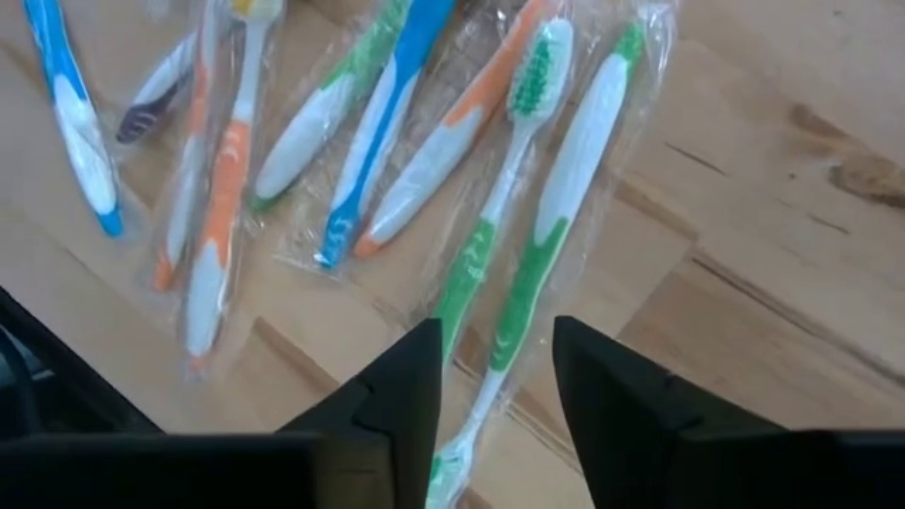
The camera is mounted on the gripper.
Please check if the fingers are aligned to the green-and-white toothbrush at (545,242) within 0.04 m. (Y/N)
Y.
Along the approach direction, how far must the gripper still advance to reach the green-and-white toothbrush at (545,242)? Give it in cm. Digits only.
4
